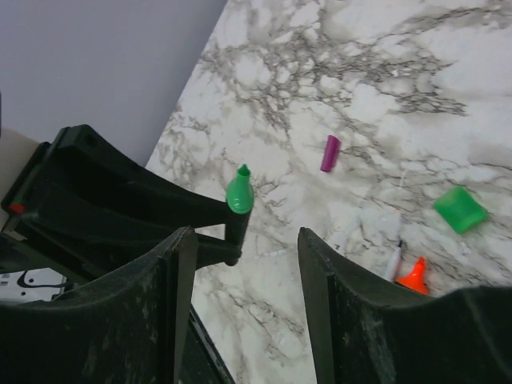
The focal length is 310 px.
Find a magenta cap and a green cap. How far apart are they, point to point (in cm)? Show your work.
Magenta cap: pixel (333, 146), depth ≈ 35.4 cm
Green cap: pixel (238, 192), depth ≈ 17.9 cm
Offset in the image plane ≈ 11.0 cm
Depth offset = 35.4 - 17.9 = 17.5 cm
Distance = √(offset in the image plane² + depth offset²) = √(11.0² + 17.5²) = 20.7 cm
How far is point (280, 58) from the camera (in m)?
0.477
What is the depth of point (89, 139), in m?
0.189
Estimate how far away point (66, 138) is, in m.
0.182
